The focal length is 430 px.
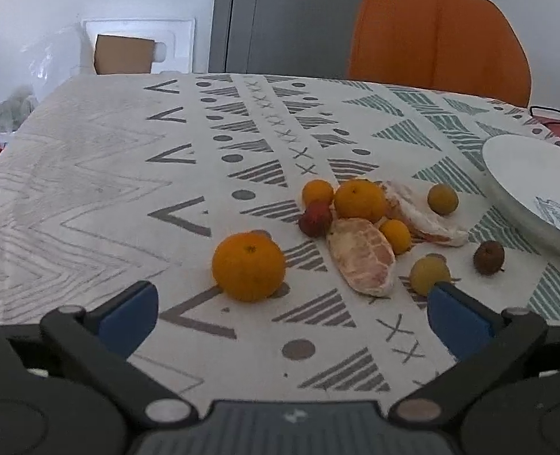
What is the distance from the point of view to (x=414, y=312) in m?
0.27

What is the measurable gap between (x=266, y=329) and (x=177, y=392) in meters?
0.07

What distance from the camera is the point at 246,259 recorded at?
0.24 metres

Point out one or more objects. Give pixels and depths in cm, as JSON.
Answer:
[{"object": "orange chair", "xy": [440, 39], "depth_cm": 84.6}, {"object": "dark brown fruit", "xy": [488, 257], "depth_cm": 29.3}, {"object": "large orange", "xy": [248, 266], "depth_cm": 24.2}]

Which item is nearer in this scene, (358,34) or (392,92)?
(392,92)

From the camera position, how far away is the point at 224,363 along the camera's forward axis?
220mm

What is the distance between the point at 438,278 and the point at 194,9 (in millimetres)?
1616

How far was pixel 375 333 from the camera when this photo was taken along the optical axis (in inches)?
9.82

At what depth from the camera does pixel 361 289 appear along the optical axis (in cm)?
27.0

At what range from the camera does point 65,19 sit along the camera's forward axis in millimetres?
1424

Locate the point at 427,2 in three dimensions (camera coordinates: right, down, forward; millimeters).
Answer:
(325, -489, 808)

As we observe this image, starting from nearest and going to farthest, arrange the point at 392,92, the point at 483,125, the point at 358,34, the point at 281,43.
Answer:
the point at 483,125 < the point at 392,92 < the point at 358,34 < the point at 281,43

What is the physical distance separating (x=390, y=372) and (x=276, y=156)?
22.1 cm

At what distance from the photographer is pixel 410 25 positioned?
79.4 cm

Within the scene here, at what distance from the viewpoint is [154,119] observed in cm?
42.3

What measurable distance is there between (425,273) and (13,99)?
1829 millimetres

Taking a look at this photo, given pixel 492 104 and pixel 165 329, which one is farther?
pixel 492 104

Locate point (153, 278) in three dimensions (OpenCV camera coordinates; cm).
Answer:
(-7.8, 3.2, 25.8)
